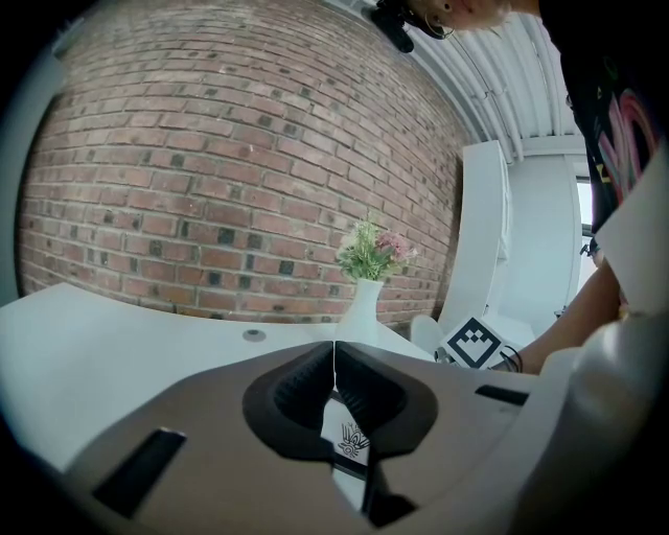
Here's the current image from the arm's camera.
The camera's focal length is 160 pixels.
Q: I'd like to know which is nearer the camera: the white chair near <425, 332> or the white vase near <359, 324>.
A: the white vase
